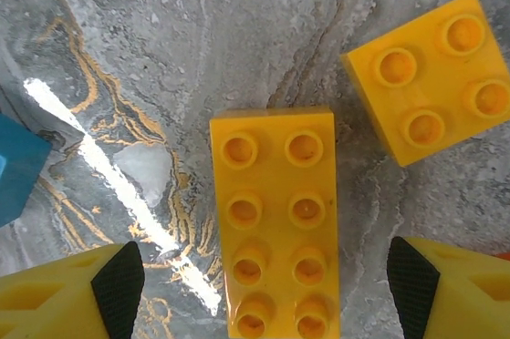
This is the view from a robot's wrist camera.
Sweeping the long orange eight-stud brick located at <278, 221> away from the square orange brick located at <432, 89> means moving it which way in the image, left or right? left
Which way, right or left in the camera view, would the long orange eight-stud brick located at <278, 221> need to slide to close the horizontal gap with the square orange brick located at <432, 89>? right
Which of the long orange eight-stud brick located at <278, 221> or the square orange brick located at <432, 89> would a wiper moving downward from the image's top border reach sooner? the square orange brick
